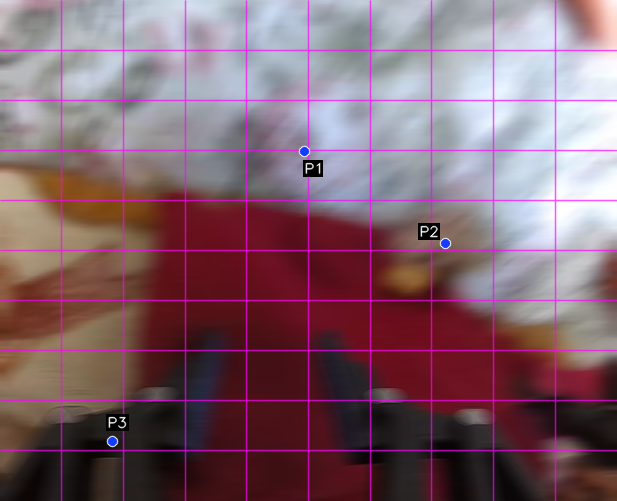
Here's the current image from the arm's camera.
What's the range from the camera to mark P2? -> 289 mm.
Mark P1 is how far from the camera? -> 214 mm.
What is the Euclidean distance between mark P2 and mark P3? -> 305 mm.
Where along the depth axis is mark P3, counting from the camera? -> 57 mm.
